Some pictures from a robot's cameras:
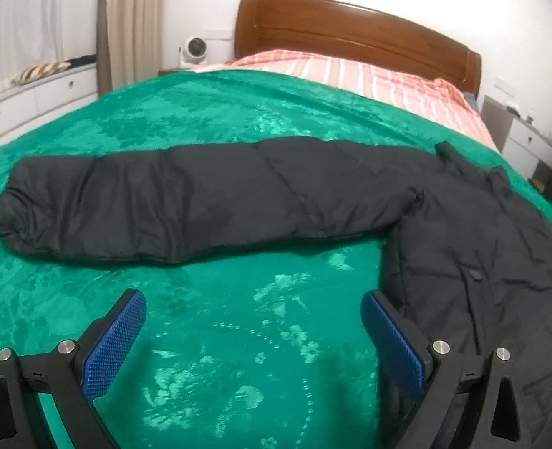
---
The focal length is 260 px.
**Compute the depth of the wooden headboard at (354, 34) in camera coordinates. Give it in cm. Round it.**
140

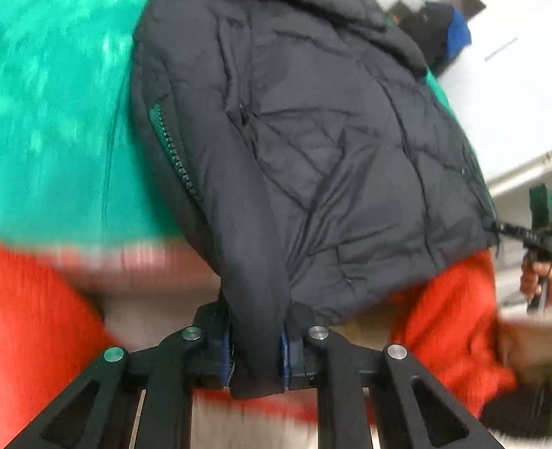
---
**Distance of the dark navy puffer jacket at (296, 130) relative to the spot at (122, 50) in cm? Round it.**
17

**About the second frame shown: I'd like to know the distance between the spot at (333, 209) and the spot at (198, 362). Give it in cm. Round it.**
12

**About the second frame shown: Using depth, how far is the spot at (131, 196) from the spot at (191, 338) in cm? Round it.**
11

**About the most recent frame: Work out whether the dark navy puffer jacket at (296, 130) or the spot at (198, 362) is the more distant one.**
dark navy puffer jacket at (296, 130)

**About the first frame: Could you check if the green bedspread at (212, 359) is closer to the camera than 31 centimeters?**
Yep.

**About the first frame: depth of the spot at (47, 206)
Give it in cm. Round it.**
16

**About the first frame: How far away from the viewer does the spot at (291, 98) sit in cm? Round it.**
59

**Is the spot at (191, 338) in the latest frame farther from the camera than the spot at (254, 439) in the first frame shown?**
Nope.

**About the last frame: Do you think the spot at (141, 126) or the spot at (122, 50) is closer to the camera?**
spot at (141, 126)

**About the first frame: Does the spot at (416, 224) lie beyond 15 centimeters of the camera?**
Yep.

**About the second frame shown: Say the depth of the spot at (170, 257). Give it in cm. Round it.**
16

